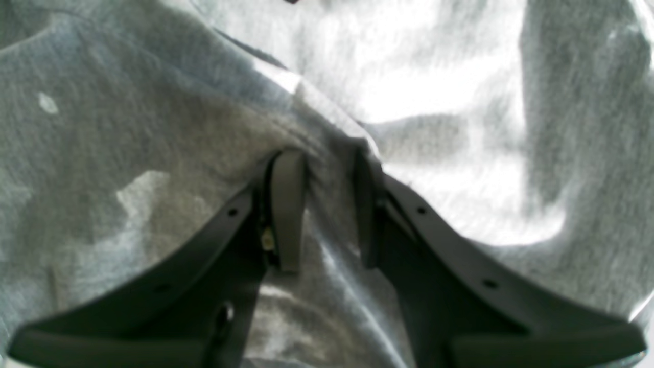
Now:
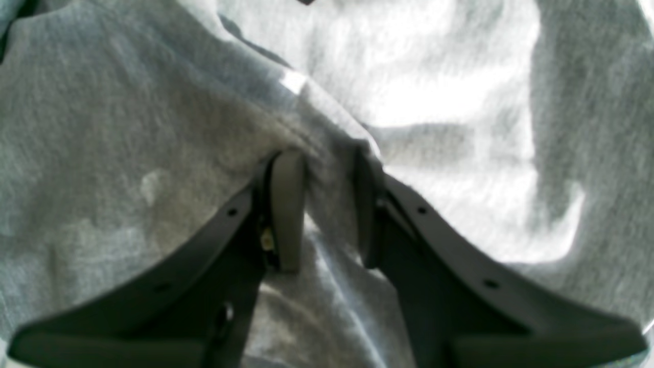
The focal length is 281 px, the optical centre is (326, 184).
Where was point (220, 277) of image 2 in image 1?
on the gripper
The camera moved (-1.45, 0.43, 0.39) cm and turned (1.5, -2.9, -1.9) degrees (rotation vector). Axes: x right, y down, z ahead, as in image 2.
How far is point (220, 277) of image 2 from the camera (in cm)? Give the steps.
Same point in image 1: it moves with the camera, so can't triangulate
Estimated depth ≈ 6.7 cm
